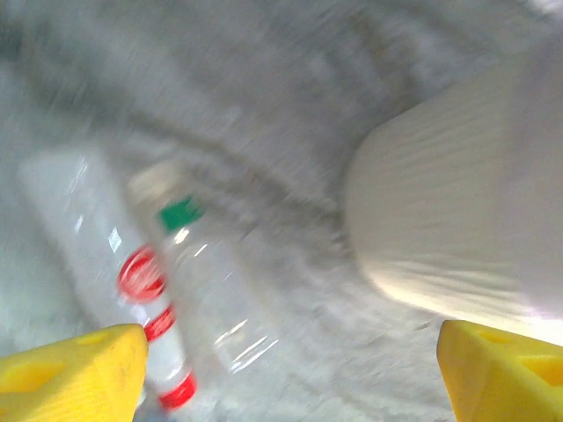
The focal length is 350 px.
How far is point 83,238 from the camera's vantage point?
0.22 metres

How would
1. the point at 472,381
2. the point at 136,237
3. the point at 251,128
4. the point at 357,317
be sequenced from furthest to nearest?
the point at 357,317
the point at 251,128
the point at 136,237
the point at 472,381

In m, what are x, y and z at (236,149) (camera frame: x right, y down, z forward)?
(-0.046, -0.058, 0.322)

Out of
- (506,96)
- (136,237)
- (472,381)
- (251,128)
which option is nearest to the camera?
(472,381)

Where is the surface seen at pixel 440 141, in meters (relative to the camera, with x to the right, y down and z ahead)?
(0.115, -0.052, 0.256)

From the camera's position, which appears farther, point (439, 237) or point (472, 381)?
point (439, 237)

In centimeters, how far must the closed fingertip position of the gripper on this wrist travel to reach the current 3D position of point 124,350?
4.1

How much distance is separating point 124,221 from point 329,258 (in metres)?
0.20

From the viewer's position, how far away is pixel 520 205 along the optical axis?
190 mm

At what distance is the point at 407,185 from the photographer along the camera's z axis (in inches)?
10.96

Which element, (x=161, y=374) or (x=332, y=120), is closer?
(x=161, y=374)

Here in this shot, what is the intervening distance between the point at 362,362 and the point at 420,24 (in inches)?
16.44

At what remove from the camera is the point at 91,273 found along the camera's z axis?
0.734 feet

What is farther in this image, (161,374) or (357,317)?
(357,317)

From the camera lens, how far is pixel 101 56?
27.7cm

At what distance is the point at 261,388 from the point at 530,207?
0.867ft

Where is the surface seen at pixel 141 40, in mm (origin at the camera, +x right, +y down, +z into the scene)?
(-123, -145, 291)

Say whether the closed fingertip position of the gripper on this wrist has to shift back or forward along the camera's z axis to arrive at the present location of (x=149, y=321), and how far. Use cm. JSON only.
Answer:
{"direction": "forward", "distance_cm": 14.8}

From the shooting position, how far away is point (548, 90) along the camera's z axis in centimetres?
19.3

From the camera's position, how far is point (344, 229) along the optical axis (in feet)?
1.21

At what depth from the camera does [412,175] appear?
27.6cm

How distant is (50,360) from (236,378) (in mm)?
267

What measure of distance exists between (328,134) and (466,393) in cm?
31.4

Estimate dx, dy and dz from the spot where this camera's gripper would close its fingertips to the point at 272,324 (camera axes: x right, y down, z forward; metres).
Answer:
(-0.014, 0.073, 0.234)

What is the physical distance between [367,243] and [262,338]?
135 millimetres

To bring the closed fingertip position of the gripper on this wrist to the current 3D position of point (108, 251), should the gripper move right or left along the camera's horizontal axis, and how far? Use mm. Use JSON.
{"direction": "left", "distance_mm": 119}

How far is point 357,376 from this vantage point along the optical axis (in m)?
0.37
